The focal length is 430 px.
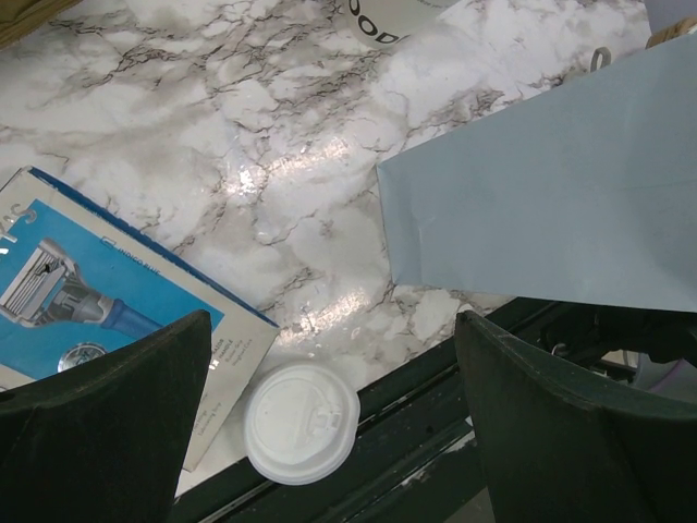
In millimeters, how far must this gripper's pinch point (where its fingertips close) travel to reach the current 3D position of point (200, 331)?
44

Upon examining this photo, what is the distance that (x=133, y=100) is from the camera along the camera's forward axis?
0.30 m

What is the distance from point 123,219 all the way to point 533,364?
292 millimetres

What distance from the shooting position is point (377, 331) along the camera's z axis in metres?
0.38

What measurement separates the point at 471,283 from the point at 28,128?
31.5 centimetres

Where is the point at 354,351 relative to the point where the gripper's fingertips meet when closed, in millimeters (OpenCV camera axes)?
(9, 55, 225)

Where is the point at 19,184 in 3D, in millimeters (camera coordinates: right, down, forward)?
(-194, -48, 247)

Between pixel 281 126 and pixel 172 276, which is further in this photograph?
pixel 281 126

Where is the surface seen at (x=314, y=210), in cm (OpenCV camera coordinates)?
(-3.1, -4.7, 36.0)

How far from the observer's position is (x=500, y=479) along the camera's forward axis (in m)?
0.11

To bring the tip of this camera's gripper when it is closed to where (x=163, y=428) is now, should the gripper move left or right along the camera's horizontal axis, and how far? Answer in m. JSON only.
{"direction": "left", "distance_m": 0.042}

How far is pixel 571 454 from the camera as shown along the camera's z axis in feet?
0.23

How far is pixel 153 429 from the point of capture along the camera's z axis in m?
0.10

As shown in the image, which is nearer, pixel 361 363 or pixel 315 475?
pixel 315 475

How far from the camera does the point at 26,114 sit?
276 millimetres

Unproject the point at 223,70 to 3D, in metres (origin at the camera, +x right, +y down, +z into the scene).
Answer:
(-0.099, -0.153, 0.330)

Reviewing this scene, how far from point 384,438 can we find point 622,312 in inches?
11.43

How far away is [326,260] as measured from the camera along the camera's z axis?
0.36 meters

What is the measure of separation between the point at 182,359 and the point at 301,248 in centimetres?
23.6

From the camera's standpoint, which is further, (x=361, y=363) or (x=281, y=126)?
(x=361, y=363)

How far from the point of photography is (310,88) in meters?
0.36

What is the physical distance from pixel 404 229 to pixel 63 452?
31.4cm

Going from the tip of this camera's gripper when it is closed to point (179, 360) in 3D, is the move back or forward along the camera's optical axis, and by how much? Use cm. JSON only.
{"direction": "back", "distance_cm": 2.9}

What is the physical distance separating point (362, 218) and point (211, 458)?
0.23m

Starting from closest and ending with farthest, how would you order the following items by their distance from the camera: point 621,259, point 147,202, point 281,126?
1. point 621,259
2. point 147,202
3. point 281,126

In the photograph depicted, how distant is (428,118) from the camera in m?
0.41

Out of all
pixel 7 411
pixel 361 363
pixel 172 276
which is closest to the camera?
pixel 7 411
